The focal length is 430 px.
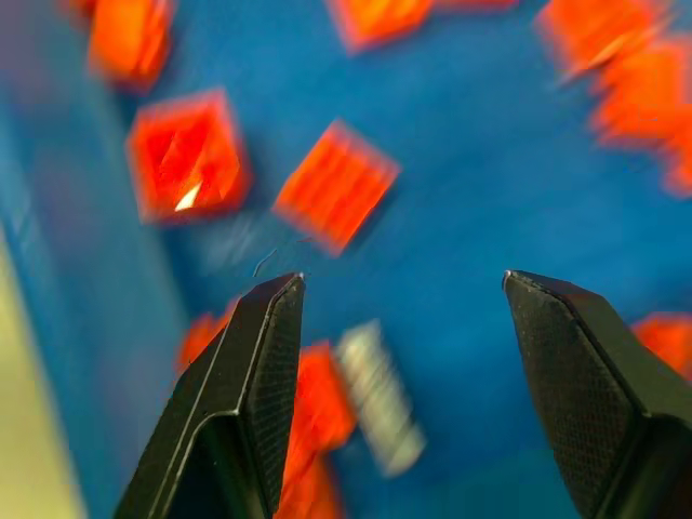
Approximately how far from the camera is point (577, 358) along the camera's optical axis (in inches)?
2.78

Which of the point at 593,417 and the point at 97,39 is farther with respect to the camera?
the point at 97,39

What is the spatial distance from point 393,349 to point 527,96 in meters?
0.117

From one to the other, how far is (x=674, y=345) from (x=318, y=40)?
18.4 centimetres

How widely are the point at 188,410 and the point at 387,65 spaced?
0.517 feet

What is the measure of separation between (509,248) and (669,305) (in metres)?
0.066

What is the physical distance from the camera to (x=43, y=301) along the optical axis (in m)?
0.100

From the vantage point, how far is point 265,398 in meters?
0.068

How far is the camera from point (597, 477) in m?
0.066

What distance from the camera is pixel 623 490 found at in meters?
0.062

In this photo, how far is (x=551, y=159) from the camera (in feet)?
0.567

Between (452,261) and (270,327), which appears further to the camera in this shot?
(452,261)

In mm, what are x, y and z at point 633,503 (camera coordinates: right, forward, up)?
(42, 61, -35)

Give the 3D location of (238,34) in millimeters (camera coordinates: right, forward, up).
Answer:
(-42, 174, 92)

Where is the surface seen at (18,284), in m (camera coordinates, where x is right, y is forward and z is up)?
(-0.076, 0.100, -0.006)

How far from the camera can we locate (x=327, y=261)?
16.1cm

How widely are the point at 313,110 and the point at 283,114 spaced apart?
12 mm

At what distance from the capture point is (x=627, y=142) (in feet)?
0.560

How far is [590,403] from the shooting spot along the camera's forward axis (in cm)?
6.7

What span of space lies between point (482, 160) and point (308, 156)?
2.76 inches
